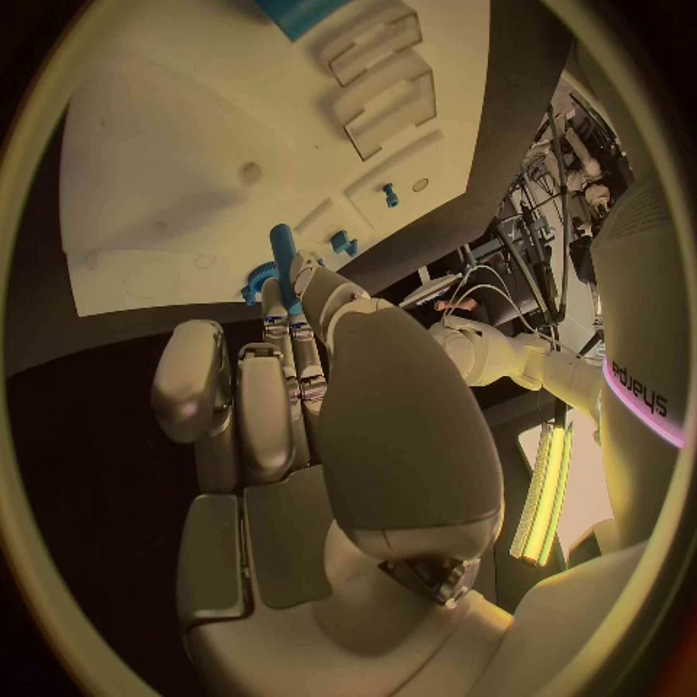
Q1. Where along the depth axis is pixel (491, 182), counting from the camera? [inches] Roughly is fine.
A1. around 9 inches

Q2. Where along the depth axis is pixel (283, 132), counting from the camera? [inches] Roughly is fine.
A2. around 4 inches

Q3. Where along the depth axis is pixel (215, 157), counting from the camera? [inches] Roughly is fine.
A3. around 4 inches

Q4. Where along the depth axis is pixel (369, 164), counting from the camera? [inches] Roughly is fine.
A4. around 6 inches

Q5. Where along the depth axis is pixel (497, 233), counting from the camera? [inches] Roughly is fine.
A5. around 19 inches

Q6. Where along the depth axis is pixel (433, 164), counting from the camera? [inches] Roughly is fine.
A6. around 7 inches

